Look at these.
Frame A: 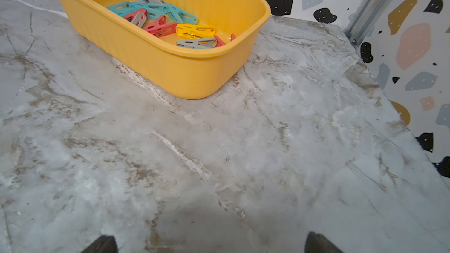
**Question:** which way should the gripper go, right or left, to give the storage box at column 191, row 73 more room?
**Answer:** Right

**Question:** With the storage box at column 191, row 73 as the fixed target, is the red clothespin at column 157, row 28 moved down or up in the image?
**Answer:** Down

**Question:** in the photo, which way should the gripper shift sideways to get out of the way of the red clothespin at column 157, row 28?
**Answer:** Right

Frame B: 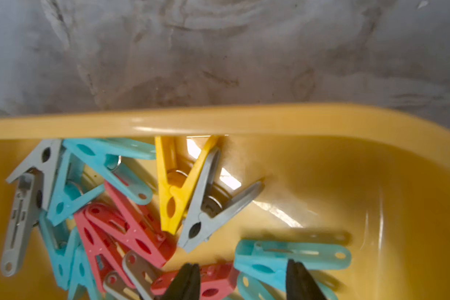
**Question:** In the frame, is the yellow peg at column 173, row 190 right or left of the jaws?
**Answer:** Left

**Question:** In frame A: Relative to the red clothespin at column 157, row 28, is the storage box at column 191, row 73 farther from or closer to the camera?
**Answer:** Closer

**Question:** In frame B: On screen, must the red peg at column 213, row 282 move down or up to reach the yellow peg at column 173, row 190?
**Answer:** Up

